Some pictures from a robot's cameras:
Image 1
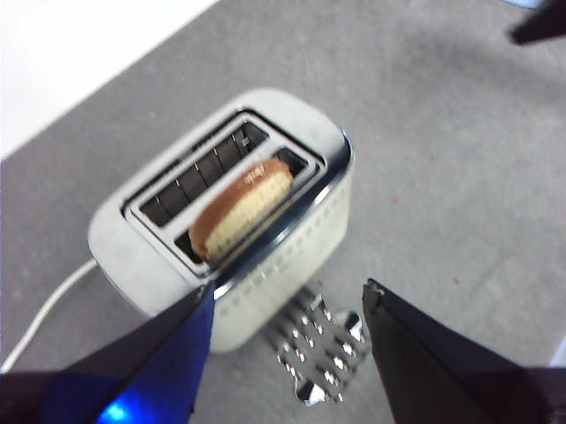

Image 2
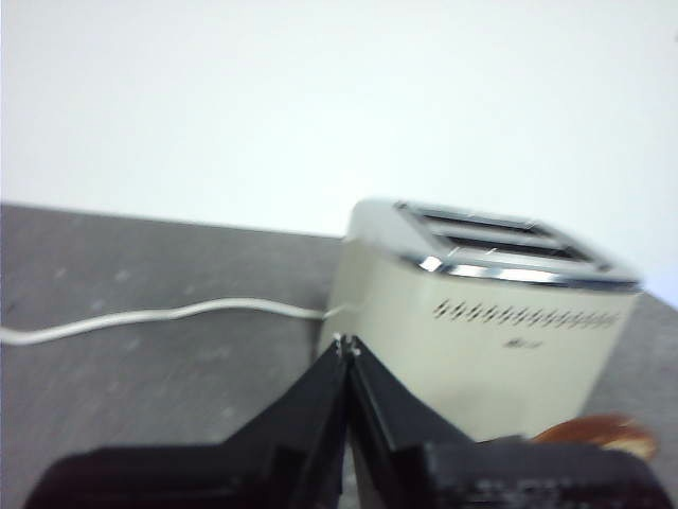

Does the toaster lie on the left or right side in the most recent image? Right.
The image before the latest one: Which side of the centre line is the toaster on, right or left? Left.
